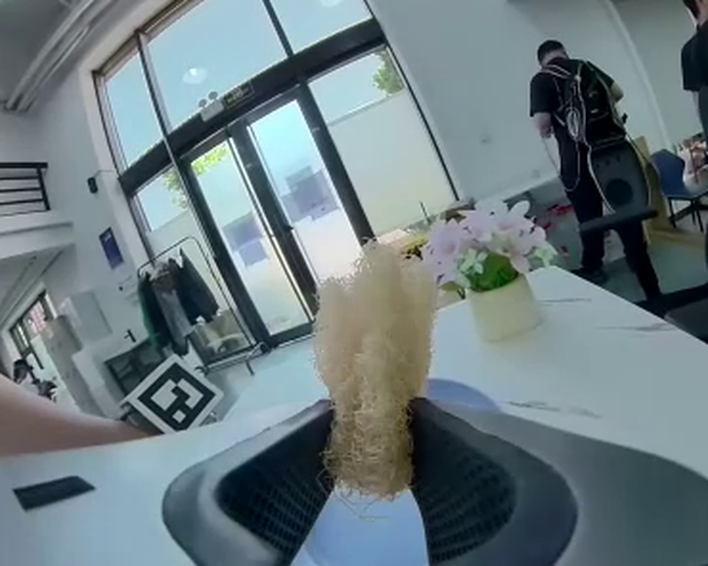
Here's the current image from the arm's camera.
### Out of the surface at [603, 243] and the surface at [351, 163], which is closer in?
surface at [603, 243]

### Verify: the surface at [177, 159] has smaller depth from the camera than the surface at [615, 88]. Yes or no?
no

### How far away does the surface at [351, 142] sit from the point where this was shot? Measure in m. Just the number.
2.62

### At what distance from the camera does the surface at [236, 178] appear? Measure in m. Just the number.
2.84

